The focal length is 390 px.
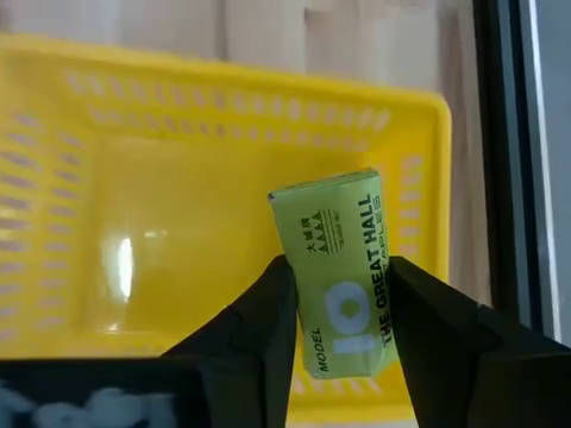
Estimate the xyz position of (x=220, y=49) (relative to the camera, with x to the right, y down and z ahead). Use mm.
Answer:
(-31, -79, 188)

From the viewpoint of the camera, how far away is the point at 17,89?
130 millimetres

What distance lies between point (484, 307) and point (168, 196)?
5.60 inches

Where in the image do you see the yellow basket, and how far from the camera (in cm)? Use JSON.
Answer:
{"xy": [112, 238], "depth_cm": 17.5}

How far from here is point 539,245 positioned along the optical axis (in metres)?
0.19

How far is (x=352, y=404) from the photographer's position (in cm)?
13.3

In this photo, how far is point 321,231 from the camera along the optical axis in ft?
0.31

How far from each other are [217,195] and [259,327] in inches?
4.78

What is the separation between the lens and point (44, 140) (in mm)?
143

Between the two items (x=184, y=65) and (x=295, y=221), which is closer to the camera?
(x=295, y=221)

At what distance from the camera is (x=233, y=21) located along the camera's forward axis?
0.623ft

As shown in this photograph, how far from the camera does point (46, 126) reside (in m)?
0.14

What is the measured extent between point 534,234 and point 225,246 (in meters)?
0.16

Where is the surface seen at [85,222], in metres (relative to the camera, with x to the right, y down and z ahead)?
(-0.086, 0.004, 0.172)

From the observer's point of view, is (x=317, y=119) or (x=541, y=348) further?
(x=317, y=119)

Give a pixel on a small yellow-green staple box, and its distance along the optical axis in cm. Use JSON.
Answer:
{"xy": [336, 257], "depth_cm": 9.6}

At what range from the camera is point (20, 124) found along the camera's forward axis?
13.2 cm

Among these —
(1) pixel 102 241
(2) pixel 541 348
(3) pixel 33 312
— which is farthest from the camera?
(1) pixel 102 241
